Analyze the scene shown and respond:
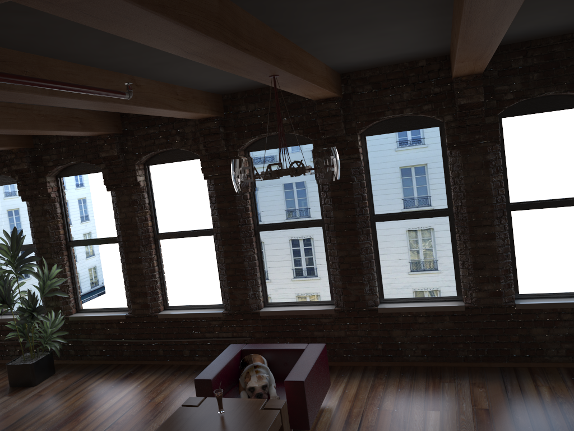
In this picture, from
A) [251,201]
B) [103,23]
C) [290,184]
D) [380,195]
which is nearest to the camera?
[103,23]

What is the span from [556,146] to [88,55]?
4.59 m

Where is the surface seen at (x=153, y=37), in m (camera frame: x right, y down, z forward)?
(-0.61, -0.71, 2.27)

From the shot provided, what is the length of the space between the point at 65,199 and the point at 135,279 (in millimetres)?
1634

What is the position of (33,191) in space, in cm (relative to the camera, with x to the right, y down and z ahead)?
(-358, -1, 702)

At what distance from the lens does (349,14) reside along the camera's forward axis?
10.7 feet

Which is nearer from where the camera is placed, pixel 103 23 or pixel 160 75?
pixel 103 23

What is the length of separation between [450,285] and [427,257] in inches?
16.1

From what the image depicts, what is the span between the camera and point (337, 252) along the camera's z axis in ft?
19.1

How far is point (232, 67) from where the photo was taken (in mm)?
3164

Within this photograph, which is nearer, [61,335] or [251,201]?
[251,201]

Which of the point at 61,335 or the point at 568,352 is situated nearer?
the point at 568,352

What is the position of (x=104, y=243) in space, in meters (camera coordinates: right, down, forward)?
(-2.57, 0.71, 6.99)

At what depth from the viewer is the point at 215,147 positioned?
602 centimetres

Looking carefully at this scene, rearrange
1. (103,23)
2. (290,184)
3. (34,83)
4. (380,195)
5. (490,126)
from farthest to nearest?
(380,195)
(490,126)
(290,184)
(34,83)
(103,23)

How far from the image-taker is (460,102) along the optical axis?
506 cm

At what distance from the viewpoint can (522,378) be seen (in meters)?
5.07

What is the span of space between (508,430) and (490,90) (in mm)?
3210

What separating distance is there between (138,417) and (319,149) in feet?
12.2

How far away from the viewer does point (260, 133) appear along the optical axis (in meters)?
5.92

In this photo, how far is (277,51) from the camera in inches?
134

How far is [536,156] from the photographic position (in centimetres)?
528

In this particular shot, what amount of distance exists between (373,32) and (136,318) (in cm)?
497
